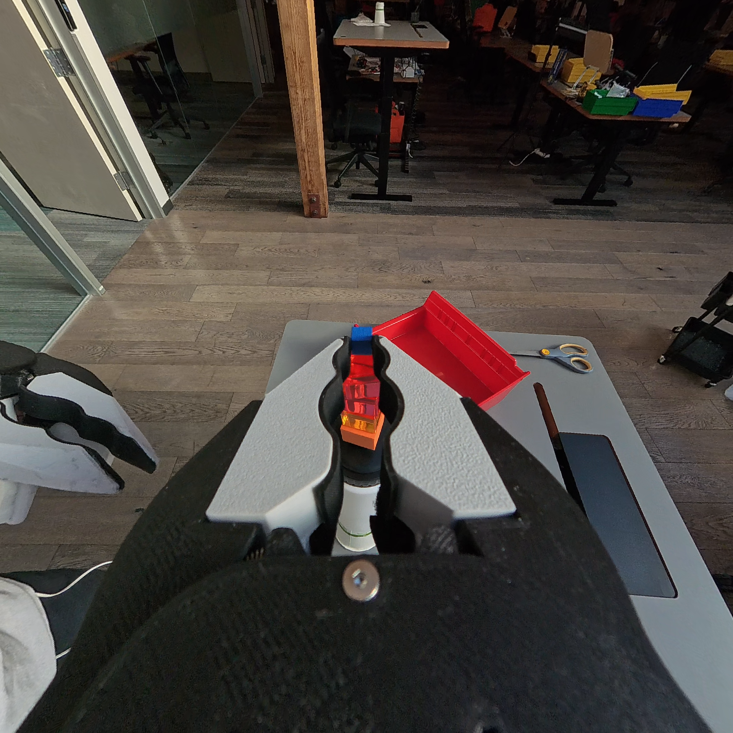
Find the real distance, not the image one, between point [287, 389] and point [353, 263]. Answer in feet. No need to be exact.
7 ft.
Need depth of point [529, 4] from the camera. Answer in feet. No need to be exact.
14 ft.
Give me the range from the camera to point [353, 263]. Answer in feet. No need to be exact.
7 ft.
In three-dimensional space, how far apart are point [20, 305] and point [529, 4] (feet)? No need to be exact.
23 ft.
How far does the camera sit from point [20, 305] (feet)? No need to be exact.
6 ft.
If you measured from the camera, would point [287, 389] or point [510, 501] be closer?
Point [510, 501].
